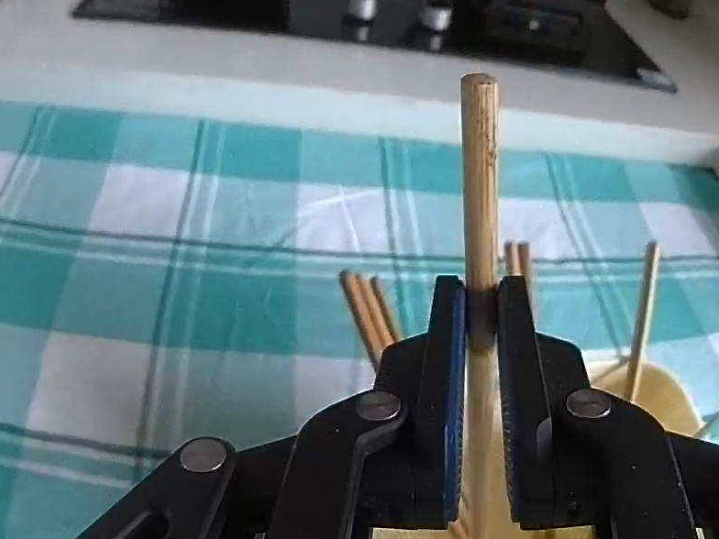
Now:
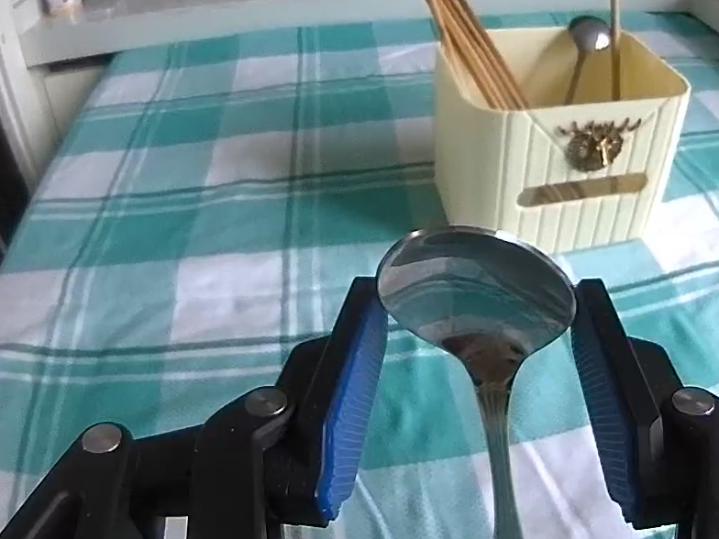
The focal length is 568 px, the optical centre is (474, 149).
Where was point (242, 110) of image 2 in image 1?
[93, 276]
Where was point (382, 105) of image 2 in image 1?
[285, 319]
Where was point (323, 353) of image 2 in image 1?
on the gripper
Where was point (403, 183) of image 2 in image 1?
hidden
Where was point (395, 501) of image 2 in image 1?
out of view
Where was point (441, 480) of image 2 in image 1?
out of view
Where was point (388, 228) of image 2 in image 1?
out of view
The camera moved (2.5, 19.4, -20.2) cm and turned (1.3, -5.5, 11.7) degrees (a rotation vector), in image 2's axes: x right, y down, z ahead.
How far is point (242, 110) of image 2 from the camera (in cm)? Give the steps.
Match in image 1: (93, 276)
Lens distortion: too large to triangulate
Depth by eye ≈ 56.1 cm
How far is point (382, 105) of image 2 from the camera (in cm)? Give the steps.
Match in image 1: (285, 319)
Lens distortion: too large to triangulate
Depth by eye ≈ 58.0 cm
